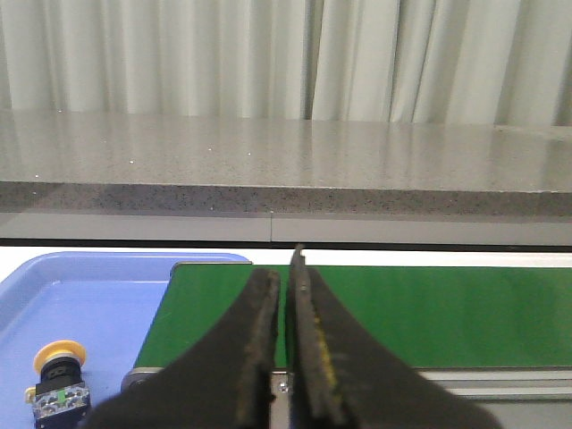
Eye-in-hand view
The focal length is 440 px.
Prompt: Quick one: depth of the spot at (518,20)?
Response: Approximately 1095 millimetres

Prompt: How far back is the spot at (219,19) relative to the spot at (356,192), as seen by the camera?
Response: Approximately 460 millimetres

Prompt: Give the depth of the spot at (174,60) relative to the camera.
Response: Approximately 1102 millimetres

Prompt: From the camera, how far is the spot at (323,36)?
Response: Approximately 1103 millimetres

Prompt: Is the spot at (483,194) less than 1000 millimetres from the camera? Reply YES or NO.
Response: YES

